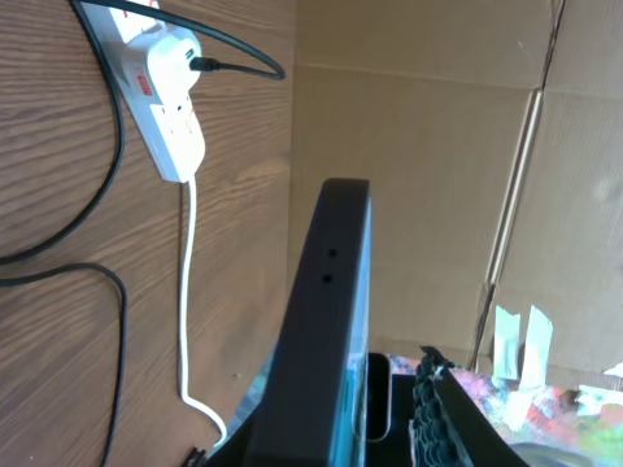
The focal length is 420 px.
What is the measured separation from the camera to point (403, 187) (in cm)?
82.8

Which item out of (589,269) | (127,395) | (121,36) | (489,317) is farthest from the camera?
(489,317)

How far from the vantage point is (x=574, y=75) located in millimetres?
678

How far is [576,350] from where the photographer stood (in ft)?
2.763

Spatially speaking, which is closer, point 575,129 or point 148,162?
point 148,162

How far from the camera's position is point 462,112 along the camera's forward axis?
0.750 m

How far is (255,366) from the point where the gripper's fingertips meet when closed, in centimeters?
78.2

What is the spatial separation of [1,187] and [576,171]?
814 mm

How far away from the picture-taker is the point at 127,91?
37.7 centimetres

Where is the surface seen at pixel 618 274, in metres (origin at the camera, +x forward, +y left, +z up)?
(0.763, -0.598, -0.080)

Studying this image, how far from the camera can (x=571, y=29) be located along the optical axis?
65.8 centimetres

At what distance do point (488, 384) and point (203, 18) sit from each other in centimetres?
90.8

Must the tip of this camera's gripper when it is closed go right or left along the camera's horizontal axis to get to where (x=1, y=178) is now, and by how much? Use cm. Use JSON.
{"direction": "left", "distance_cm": 20.8}

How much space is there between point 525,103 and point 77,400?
30.26 inches

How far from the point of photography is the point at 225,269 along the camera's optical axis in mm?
638

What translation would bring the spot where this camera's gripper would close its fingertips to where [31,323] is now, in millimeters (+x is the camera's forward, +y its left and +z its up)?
(236, 214, -33)

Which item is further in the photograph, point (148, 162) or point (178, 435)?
point (178, 435)

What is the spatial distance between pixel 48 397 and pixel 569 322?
881 millimetres

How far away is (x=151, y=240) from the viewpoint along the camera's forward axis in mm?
457

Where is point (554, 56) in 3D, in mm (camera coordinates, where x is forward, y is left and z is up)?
(678, -414, 302)

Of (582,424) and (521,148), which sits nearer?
(521,148)

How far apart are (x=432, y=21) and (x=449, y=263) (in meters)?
0.462

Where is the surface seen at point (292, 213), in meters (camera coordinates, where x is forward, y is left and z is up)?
(0.909, 0.038, 0.043)

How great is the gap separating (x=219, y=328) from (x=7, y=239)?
385mm

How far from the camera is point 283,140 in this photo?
80.0 centimetres

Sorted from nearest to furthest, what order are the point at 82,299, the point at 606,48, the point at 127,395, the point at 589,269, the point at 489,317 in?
the point at 82,299 < the point at 127,395 < the point at 606,48 < the point at 589,269 < the point at 489,317

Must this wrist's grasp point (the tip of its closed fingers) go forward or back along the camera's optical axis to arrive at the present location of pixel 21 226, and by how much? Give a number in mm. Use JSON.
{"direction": "forward", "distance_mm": 216}
